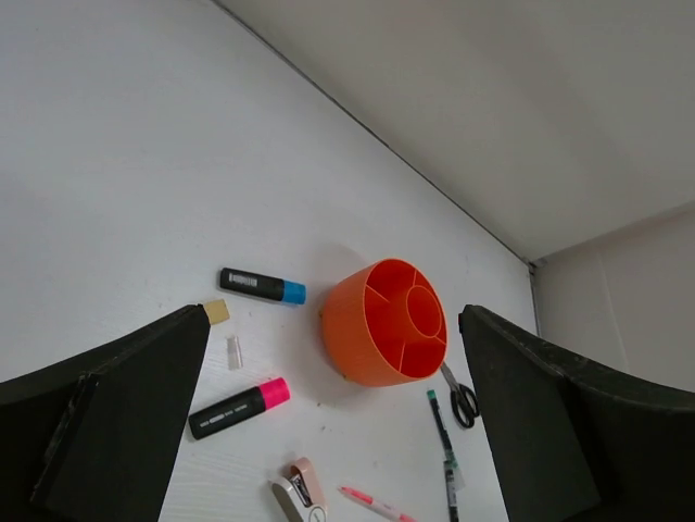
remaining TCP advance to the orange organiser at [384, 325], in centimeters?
17.2 cm
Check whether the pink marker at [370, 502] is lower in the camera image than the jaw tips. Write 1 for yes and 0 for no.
1
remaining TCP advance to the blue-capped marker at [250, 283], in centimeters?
19.8 cm
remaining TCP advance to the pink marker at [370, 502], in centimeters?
1.4 cm
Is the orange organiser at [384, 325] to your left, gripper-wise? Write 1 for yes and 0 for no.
0
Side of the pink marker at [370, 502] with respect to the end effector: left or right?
right
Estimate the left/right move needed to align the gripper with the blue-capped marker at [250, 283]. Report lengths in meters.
0.103 m to the left
